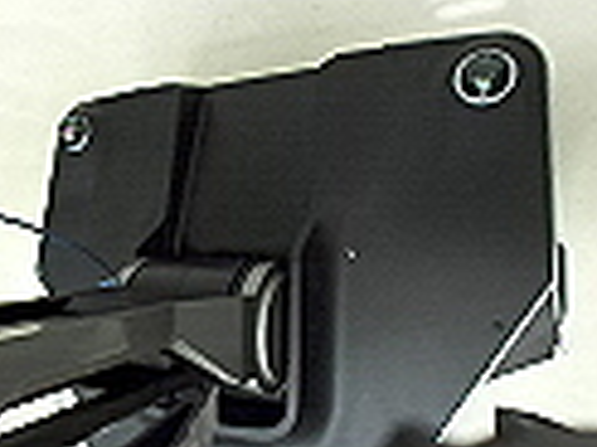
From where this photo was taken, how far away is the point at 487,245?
401 millimetres.

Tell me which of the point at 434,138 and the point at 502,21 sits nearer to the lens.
The point at 434,138.

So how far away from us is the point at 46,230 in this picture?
591 millimetres.

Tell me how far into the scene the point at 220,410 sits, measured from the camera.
448 millimetres.

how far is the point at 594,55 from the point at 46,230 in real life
797 millimetres.

